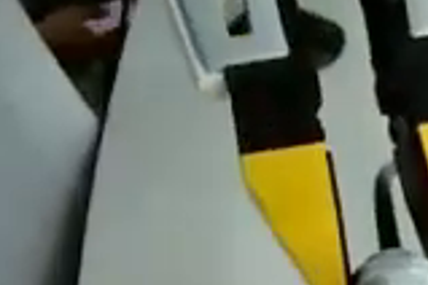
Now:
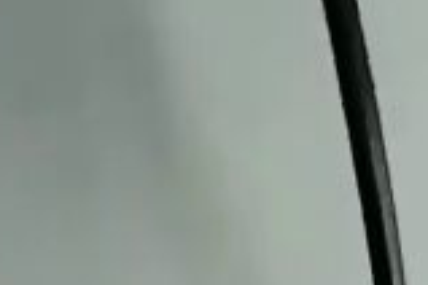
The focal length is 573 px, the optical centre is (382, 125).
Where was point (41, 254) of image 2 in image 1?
out of view
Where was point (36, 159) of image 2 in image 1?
out of view
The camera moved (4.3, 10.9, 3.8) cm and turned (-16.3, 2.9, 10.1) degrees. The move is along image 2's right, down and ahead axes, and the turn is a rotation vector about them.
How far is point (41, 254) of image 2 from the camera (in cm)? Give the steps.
In image 1: out of view, so can't triangulate
Estimated depth ~ 17.7 cm
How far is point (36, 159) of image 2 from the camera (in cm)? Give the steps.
In image 1: out of view, so can't triangulate
Estimated depth ~ 19.8 cm
